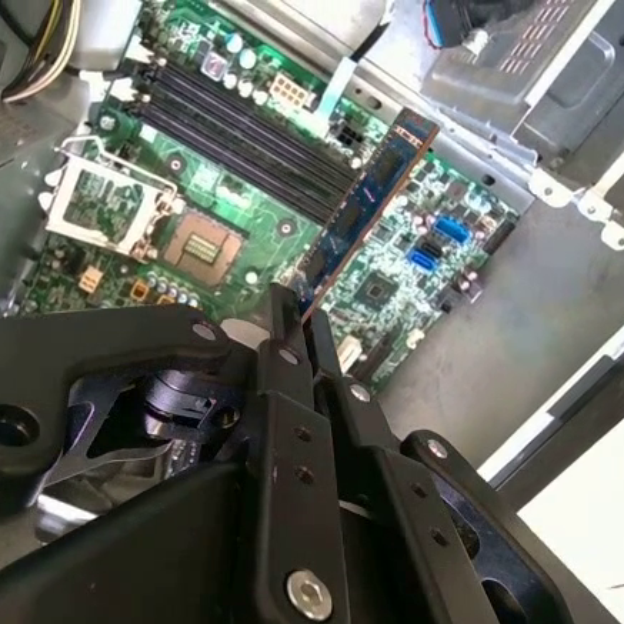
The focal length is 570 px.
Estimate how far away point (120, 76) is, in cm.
29.6
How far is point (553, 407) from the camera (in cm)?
22.8
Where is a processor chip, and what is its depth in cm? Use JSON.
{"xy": [203, 249], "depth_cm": 35.2}
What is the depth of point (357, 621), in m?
0.070
